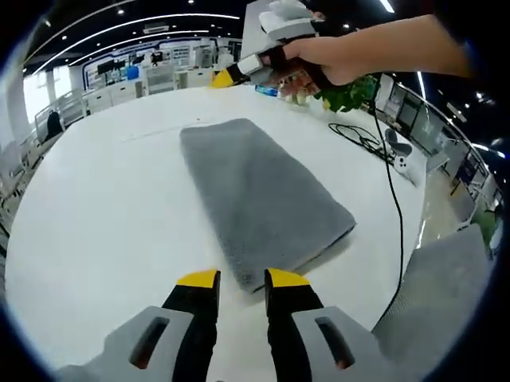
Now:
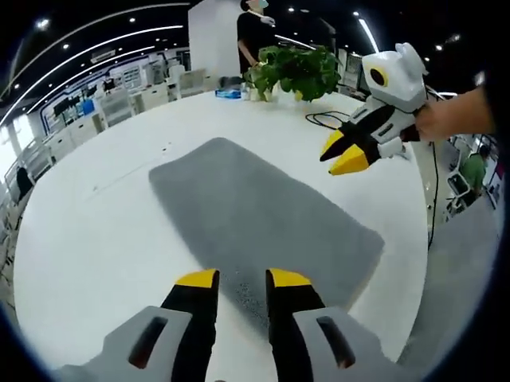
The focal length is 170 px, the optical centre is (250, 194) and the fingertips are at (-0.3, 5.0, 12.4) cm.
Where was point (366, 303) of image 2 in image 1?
[329, 270]
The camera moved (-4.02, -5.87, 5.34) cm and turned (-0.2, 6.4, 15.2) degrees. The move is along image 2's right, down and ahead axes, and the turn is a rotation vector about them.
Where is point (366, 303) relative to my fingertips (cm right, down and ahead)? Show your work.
Same point in image 1: (329, 270)
Lens distortion: too large to triangulate
Depth by eye ≈ 13.1 cm
Right of the camera ≈ 13.7 cm
Down from the camera ≈ 13.0 cm
From the fingertips = (right, down, depth) - fingertips = (13.7, 13.0, 13.1) - (-0.3, 5.0, 12.4) = (14.0, 8.0, 0.7) cm
Is that point where the fingertips would close? no
